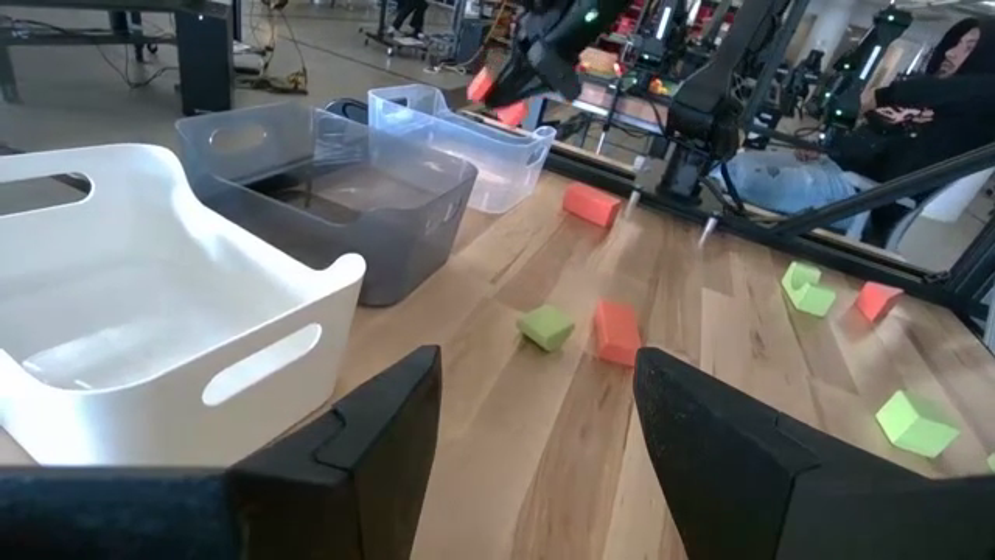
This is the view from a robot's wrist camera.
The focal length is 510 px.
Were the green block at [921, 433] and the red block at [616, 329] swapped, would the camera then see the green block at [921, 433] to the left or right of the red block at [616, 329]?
left
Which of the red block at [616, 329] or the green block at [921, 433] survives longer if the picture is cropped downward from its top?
the green block
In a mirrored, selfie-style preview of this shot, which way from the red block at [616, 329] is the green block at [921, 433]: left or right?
left
